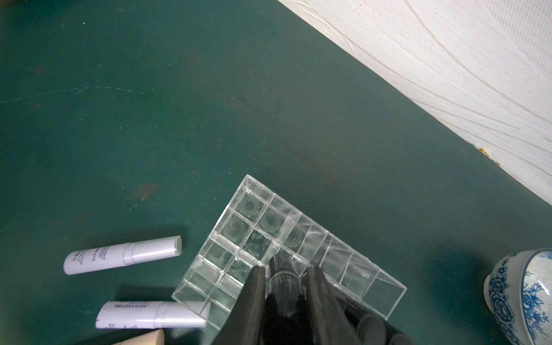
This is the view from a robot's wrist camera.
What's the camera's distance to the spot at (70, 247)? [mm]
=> 170 mm
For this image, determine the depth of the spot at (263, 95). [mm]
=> 248 mm
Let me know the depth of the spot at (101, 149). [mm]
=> 194 mm
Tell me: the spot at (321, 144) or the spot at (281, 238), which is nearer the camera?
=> The spot at (281, 238)
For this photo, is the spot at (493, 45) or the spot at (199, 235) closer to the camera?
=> The spot at (199, 235)
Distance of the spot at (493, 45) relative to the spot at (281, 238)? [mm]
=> 320 mm
